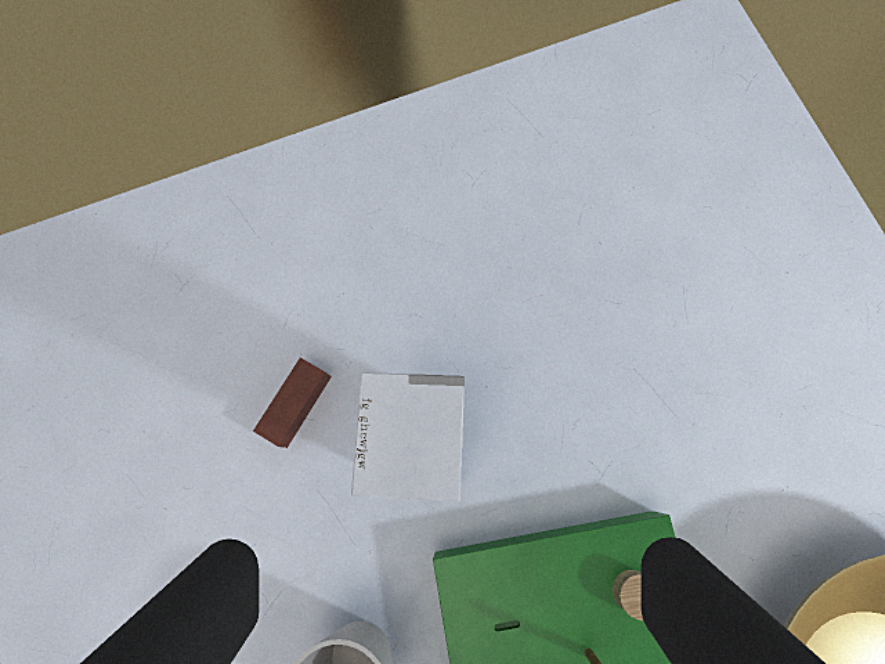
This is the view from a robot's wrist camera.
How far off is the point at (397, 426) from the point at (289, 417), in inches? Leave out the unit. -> 8.4
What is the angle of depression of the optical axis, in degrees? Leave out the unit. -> 76
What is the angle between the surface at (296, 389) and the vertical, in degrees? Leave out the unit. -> 90
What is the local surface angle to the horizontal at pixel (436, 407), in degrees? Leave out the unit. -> 0
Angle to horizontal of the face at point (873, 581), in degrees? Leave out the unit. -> 45
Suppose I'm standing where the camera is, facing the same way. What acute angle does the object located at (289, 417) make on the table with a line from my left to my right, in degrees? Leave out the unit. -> 60
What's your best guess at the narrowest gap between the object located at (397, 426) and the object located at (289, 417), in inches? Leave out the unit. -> 2.8
